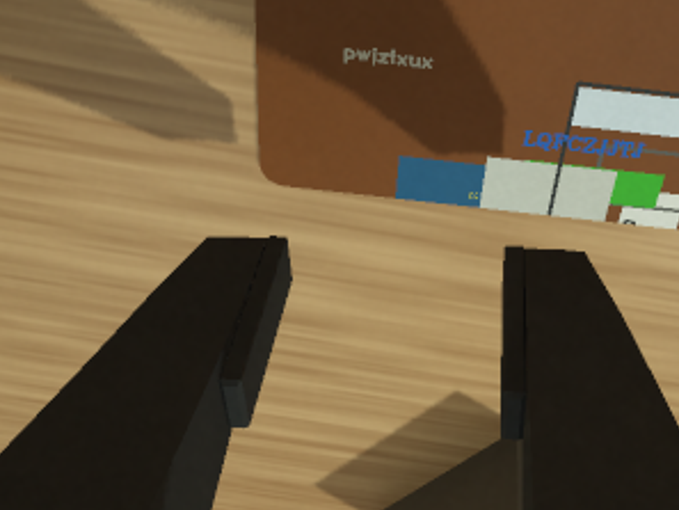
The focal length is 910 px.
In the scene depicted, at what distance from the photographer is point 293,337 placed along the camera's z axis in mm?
143

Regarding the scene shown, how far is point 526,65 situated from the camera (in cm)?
10.6

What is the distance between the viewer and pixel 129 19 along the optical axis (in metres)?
0.111

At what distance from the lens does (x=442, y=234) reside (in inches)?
4.94

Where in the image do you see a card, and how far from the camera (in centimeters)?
(638, 5), 9.9 centimeters

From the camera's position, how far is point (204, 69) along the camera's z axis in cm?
11.4

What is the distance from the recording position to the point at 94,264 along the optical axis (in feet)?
0.452

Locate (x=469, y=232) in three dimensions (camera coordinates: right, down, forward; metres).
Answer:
(0.018, -0.003, 0.125)

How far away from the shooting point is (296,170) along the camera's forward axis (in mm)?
121

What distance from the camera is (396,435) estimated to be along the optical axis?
6.11 inches
